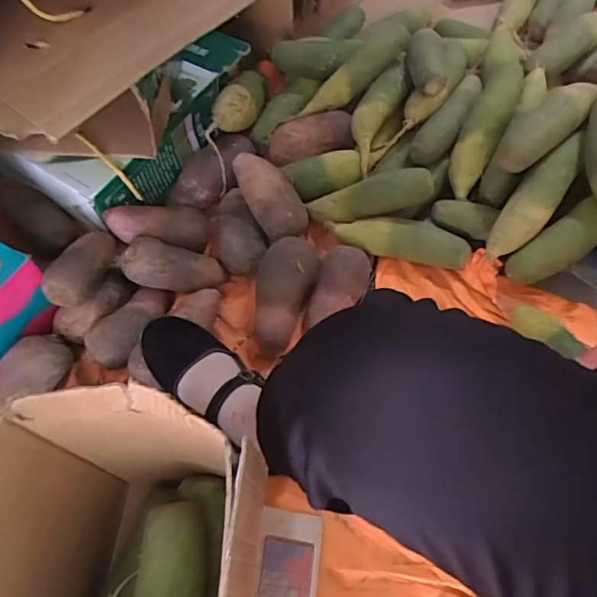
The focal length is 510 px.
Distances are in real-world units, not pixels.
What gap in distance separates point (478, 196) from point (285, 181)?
0.950ft

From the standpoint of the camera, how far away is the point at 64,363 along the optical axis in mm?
652

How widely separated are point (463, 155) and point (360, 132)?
0.16 m

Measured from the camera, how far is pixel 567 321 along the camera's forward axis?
0.73 meters

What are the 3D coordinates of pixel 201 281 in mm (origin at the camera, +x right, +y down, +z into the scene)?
(-137, -24, 729)

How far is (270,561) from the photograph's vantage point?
1.752 feet

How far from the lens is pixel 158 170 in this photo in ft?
2.53

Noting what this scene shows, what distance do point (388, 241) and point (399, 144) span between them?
0.17m

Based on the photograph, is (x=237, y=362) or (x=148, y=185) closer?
(x=237, y=362)

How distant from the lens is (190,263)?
0.70 meters

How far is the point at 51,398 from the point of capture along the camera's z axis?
30.3 centimetres

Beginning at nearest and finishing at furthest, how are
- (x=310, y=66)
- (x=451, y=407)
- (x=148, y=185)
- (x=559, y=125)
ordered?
(x=451, y=407) < (x=559, y=125) < (x=148, y=185) < (x=310, y=66)

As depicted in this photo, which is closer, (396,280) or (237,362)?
(237,362)

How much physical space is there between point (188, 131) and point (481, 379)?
0.69 meters

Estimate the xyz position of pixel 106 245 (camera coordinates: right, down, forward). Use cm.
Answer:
(-25.9, -7.2, 69.2)

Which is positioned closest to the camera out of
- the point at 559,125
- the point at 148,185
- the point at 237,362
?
the point at 237,362

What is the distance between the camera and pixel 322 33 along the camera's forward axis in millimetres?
1029

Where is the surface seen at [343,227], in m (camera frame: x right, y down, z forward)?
(0.064, -0.103, 0.739)

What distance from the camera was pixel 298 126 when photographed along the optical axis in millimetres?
813

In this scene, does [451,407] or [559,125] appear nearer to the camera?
[451,407]

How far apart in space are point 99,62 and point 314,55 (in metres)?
0.41

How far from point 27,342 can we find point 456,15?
1043mm

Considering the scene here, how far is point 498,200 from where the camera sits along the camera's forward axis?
75.8cm
